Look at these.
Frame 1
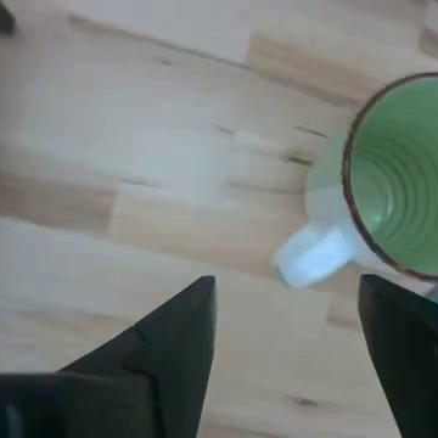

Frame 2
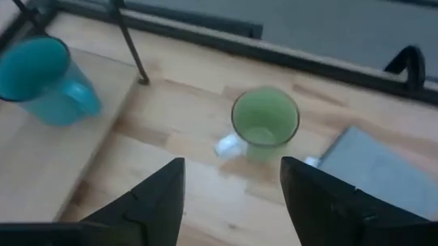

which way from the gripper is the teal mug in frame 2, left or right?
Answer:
left
